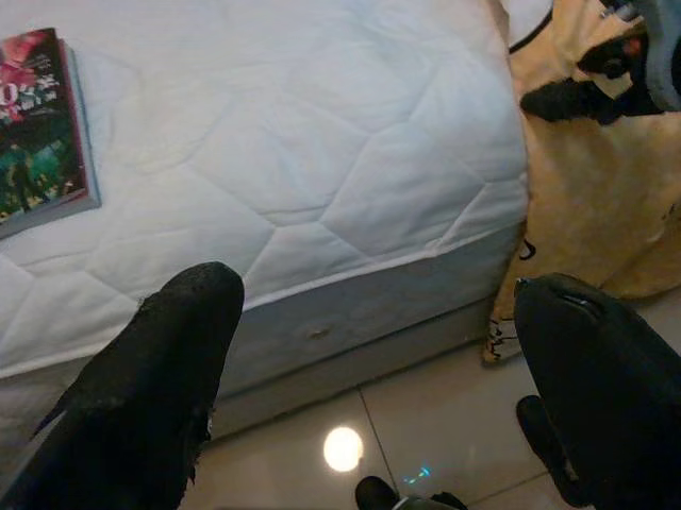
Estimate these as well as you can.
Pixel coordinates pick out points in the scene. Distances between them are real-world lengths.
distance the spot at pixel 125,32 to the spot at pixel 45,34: 7.1 cm
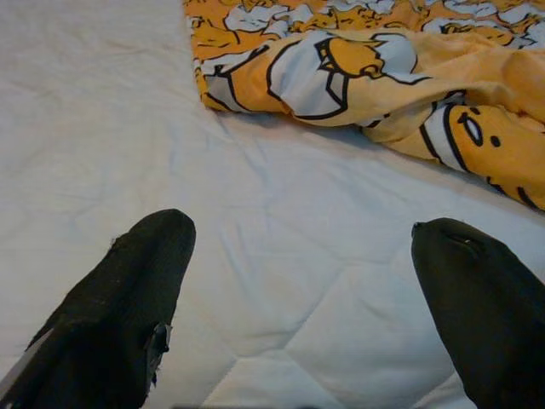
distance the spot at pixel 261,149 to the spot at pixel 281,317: 19.9 cm
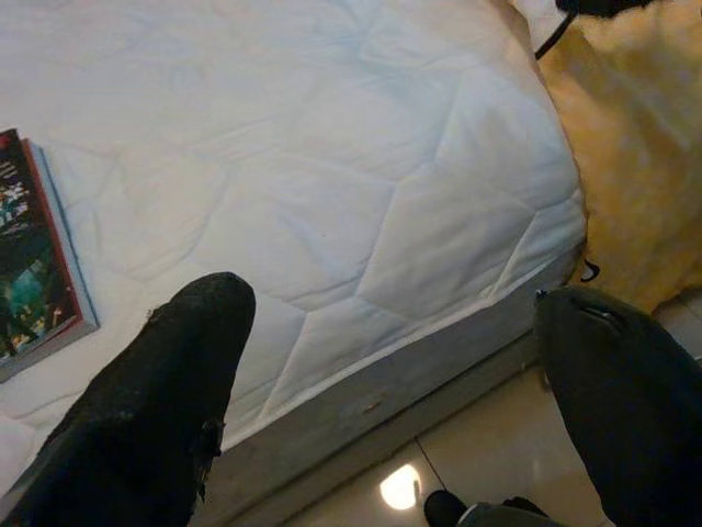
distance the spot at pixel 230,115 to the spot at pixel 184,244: 12.4 cm
